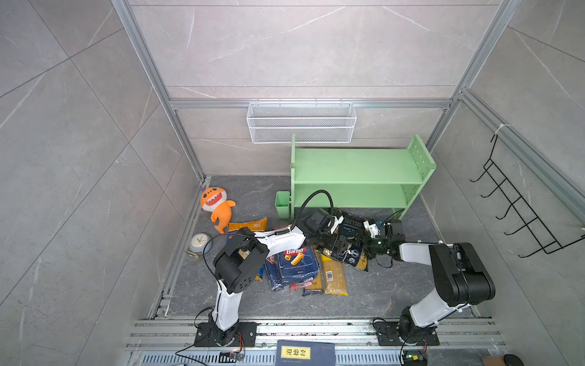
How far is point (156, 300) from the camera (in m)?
0.870
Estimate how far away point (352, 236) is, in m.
0.894
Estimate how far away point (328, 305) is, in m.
0.815
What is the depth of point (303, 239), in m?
0.658
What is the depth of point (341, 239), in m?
0.819
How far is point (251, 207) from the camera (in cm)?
110.0
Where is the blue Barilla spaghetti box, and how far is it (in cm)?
(275, 284), 82.6 cm
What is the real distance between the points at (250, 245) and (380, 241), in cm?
51.2
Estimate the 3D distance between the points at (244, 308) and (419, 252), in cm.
61.9
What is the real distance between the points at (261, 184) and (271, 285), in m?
0.543
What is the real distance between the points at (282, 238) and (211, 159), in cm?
79.0
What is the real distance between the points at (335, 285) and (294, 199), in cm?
36.6
